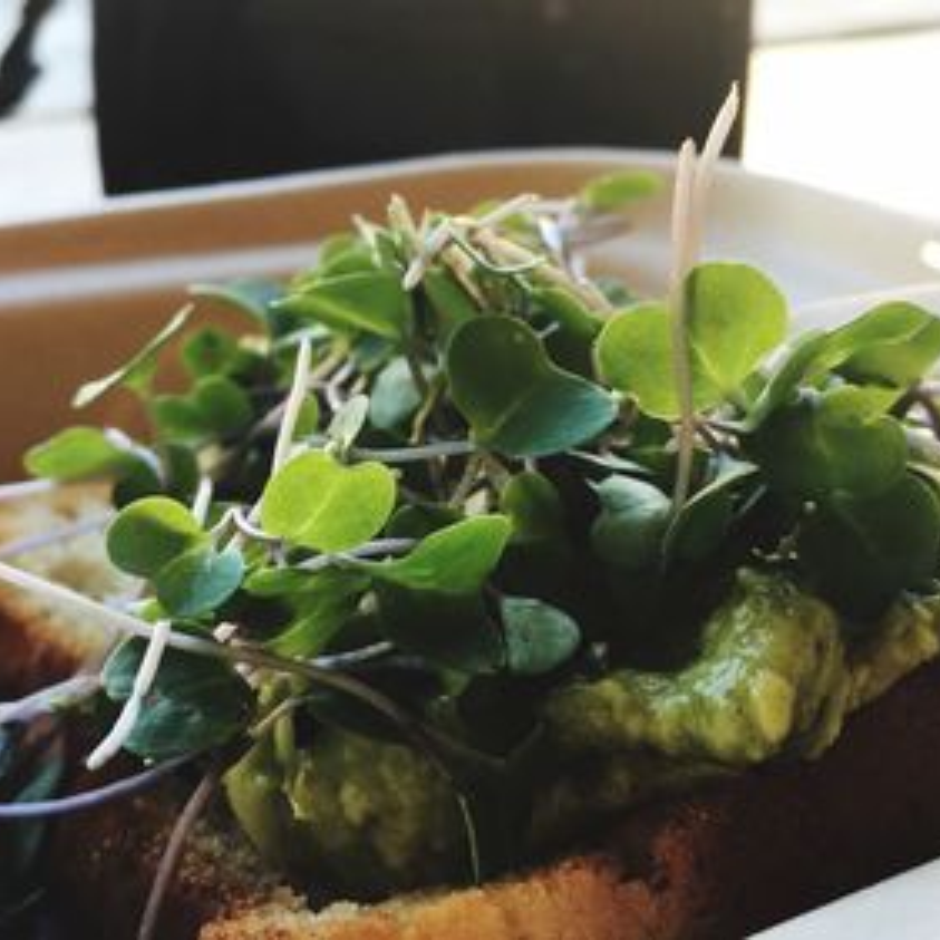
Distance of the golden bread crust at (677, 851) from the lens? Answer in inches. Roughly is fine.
9
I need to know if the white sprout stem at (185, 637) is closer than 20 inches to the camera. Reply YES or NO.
YES
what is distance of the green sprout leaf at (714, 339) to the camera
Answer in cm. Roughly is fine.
24
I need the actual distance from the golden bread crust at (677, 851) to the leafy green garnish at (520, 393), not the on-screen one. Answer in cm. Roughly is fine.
4
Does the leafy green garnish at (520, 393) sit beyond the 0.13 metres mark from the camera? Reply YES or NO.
YES
